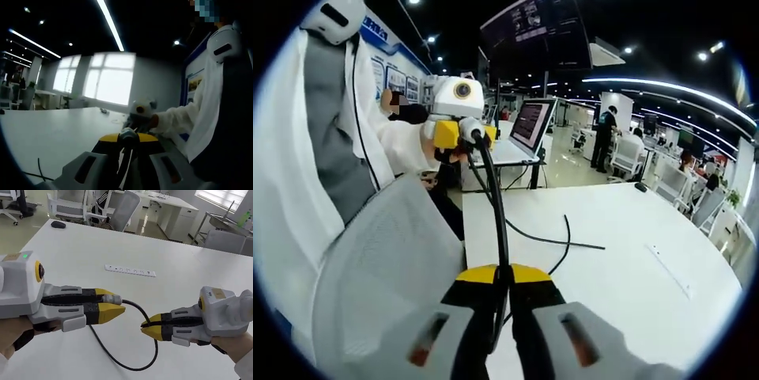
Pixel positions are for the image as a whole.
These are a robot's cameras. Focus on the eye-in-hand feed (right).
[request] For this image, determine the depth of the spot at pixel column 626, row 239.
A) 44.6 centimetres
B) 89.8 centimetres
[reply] A
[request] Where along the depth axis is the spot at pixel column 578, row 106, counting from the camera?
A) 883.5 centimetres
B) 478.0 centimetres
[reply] B
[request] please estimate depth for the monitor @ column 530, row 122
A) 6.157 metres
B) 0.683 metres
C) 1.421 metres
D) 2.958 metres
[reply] B
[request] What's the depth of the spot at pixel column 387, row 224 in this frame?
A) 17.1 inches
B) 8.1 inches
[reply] B
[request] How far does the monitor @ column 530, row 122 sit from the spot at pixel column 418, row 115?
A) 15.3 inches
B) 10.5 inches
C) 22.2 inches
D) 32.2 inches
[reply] C
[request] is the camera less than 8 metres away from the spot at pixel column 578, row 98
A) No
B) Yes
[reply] B
